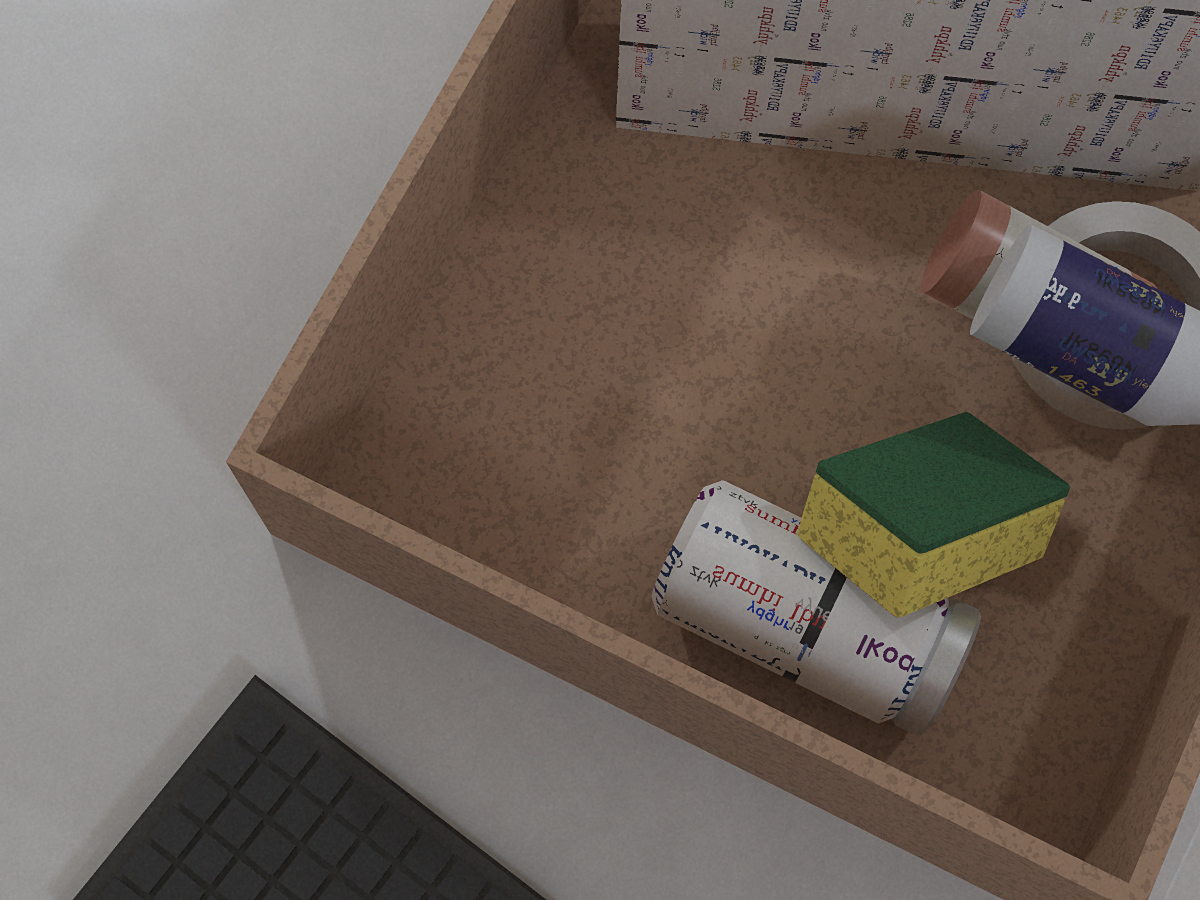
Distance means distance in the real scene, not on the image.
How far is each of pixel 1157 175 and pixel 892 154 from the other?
12.8cm

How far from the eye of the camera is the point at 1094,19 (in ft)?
2.659

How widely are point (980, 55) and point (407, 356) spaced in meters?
0.298

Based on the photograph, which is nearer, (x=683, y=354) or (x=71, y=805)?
(x=71, y=805)

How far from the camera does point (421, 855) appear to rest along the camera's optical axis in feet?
2.769

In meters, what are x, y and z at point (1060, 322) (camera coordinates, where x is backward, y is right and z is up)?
(-0.799, 0.189, 0.052)

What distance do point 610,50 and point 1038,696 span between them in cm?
37.8

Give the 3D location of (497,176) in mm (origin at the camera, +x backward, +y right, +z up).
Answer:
(-951, -50, 134)

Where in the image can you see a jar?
(807, 613)

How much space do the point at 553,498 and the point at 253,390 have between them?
152 mm

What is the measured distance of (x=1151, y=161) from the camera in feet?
3.043

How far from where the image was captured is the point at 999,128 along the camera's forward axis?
0.913 metres

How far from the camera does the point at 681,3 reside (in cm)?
83.7

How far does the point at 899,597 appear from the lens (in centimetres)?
79.6

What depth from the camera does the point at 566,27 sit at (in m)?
0.957

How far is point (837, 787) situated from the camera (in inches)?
31.49

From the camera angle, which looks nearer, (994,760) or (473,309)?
(994,760)

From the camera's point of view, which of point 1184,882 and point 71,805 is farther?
point 1184,882
